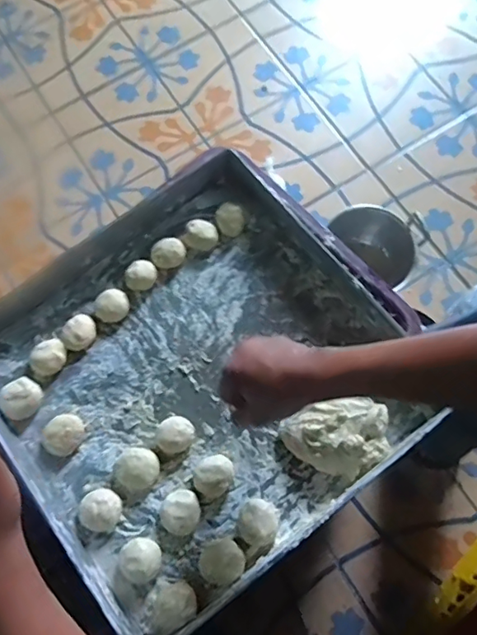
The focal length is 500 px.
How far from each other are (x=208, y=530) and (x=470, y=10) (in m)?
1.253

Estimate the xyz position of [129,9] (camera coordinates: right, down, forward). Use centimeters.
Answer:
(-26.2, -73.8, 123.6)

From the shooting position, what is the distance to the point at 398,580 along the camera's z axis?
2.663 feet

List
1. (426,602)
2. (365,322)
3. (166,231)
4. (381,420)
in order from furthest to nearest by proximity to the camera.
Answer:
(426,602) > (166,231) > (365,322) > (381,420)

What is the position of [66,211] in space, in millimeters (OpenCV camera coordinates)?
(-351, -216, 1025)

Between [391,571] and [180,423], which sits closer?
[180,423]

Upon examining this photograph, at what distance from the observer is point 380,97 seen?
1.102 meters

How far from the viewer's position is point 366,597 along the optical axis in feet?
2.638

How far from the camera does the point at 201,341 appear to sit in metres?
0.661

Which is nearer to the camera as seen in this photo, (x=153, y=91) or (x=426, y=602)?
(x=426, y=602)

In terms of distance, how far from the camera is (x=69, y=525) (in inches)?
22.70

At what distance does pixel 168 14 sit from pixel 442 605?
1.340 metres

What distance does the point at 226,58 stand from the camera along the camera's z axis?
3.850 ft

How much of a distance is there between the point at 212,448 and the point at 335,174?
690 mm

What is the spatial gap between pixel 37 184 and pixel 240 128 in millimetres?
451

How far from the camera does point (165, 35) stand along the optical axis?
1203 mm

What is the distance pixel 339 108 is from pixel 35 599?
1.100m

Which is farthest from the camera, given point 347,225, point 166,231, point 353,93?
point 353,93

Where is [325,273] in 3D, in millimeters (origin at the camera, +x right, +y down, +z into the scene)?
(114, -58, 673)

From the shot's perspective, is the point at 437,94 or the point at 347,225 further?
the point at 437,94

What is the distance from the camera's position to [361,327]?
2.139 feet

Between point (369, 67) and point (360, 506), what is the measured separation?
3.160ft

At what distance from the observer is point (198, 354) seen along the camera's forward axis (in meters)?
0.655
